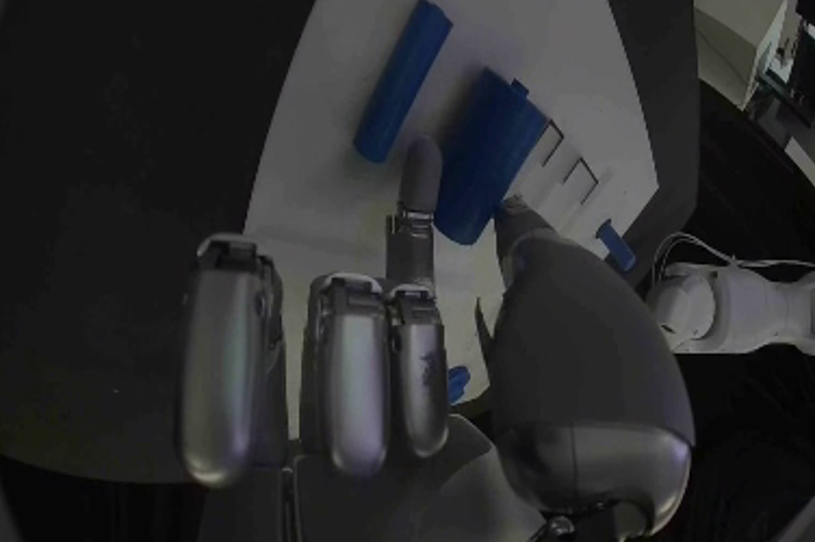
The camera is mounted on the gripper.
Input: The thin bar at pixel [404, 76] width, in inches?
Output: 0.6 in
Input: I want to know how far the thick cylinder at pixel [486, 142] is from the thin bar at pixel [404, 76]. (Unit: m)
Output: 0.039 m
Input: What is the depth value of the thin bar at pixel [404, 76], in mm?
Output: 93 mm
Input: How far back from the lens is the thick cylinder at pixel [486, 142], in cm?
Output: 11.3 cm
